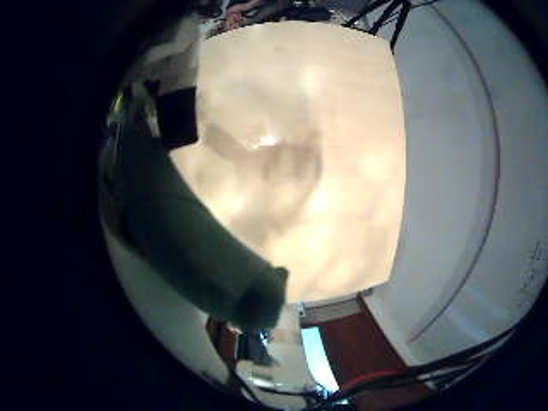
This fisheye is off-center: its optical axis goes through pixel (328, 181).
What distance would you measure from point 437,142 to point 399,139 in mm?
430

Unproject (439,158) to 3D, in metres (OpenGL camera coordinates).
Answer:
(0.542, 0.111, -0.504)

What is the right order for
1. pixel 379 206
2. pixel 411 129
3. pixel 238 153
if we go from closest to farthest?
pixel 238 153
pixel 379 206
pixel 411 129

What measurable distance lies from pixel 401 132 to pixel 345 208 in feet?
0.737

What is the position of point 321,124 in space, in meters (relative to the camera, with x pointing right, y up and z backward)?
(-0.015, 0.107, -0.230)

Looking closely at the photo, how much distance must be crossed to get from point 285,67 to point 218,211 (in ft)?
1.046

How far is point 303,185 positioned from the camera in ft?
0.773

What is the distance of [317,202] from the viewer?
0.245 m

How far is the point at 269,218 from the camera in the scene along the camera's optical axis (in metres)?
0.227

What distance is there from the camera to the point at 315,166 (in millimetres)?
237

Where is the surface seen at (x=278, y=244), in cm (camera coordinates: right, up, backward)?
(-10.4, -12.9, -23.6)

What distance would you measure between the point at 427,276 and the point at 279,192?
3.071ft

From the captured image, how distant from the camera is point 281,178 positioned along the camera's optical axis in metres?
0.225

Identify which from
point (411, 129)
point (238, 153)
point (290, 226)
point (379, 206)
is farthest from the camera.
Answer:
point (411, 129)

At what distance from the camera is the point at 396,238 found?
310 mm

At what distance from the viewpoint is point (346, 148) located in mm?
246

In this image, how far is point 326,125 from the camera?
0.762 ft

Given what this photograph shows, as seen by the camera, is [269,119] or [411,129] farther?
[411,129]

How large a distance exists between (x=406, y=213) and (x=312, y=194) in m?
0.731

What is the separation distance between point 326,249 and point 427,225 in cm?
64.9

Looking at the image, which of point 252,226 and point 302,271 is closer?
point 252,226

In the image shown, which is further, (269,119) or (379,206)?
(379,206)

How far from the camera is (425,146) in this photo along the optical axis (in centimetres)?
55.5
